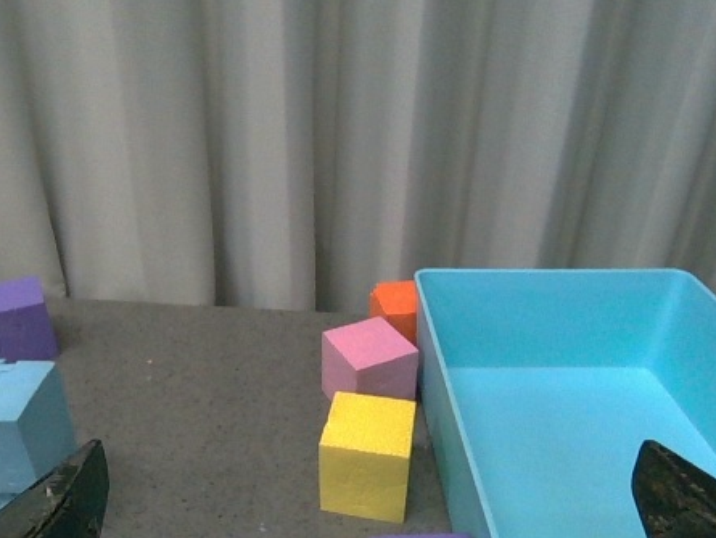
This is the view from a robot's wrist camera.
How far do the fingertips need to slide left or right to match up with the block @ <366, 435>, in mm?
Right: 32mm
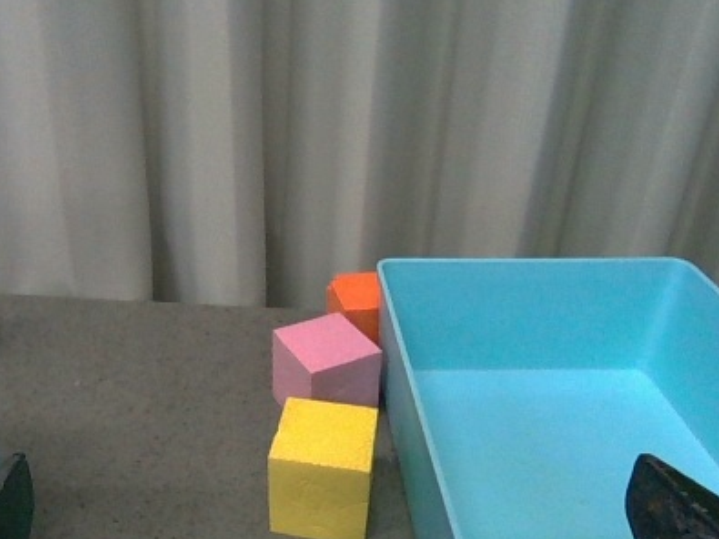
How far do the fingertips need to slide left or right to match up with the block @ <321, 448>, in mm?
Right: 29mm
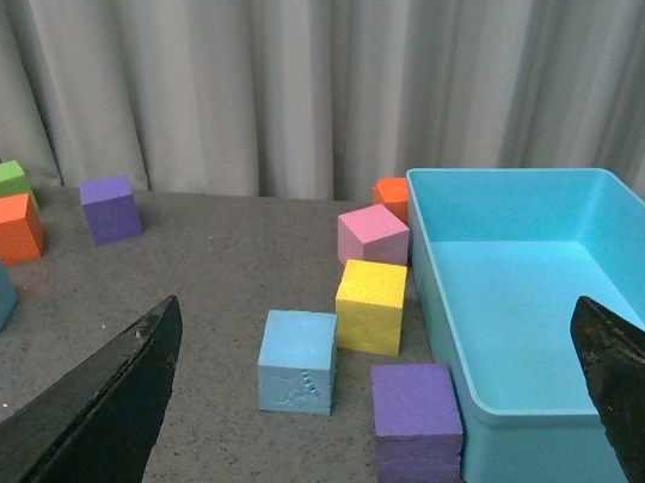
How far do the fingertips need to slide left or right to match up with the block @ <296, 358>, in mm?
Left: 34mm
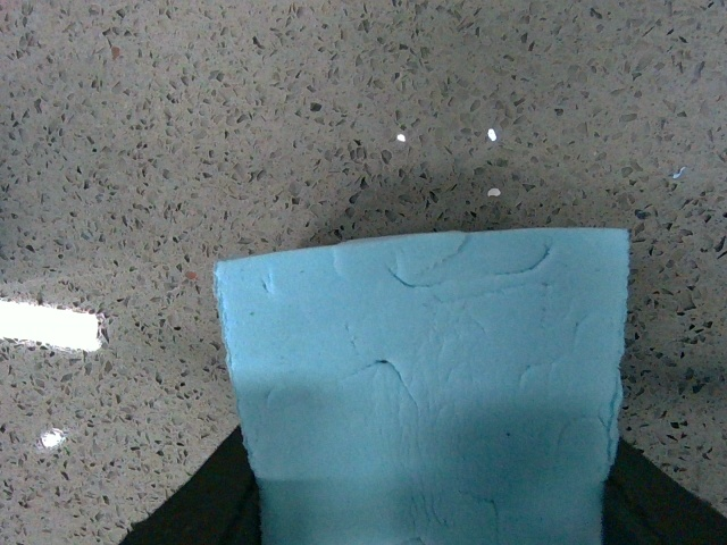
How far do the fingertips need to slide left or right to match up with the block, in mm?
Right: 2mm
